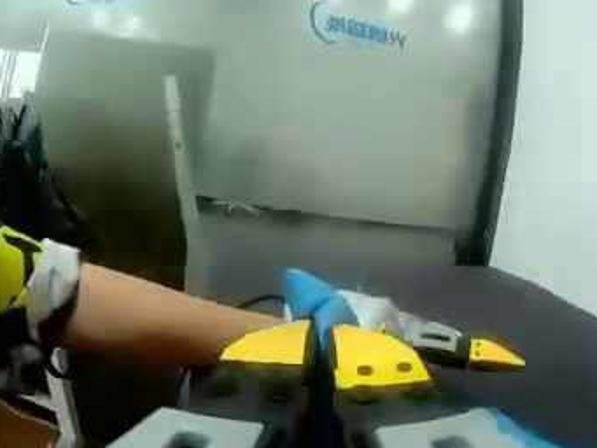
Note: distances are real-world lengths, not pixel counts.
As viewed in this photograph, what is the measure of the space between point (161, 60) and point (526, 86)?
36.55 inches

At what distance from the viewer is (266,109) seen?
818 millimetres

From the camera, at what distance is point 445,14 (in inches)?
31.39

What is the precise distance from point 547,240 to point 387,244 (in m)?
0.41

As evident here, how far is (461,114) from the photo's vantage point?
0.87 meters

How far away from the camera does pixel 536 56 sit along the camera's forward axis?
2.425 ft

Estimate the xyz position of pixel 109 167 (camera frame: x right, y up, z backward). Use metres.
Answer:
(-0.461, 0.119, -0.809)

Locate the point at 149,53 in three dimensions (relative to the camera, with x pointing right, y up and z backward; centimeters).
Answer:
(-35.7, 38.1, -74.8)

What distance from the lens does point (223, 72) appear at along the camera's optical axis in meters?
0.78

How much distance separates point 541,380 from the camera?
1.175 feet

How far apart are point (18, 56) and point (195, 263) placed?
0.73 m

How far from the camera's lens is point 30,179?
513mm

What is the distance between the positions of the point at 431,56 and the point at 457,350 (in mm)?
785

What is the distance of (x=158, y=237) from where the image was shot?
34.29 inches

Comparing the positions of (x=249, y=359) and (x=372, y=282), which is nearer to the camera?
(x=249, y=359)

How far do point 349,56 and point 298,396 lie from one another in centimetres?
85.3

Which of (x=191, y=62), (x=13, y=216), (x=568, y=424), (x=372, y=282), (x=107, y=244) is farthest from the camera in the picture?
(x=107, y=244)

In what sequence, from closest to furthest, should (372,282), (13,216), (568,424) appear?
(568,424) → (13,216) → (372,282)

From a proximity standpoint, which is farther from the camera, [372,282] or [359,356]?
[372,282]

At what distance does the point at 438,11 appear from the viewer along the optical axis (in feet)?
2.60

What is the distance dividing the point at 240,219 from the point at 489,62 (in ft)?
2.58

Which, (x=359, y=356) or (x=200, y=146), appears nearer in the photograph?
(x=359, y=356)

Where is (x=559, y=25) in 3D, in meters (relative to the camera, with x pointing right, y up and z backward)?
(0.640, 0.457, -0.639)
